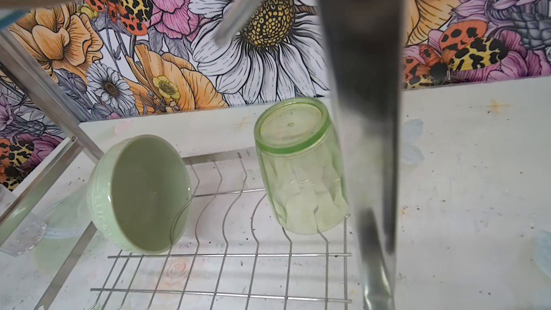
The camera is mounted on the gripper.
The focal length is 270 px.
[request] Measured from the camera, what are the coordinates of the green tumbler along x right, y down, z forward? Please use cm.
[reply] (2.1, -1.8, 20.5)
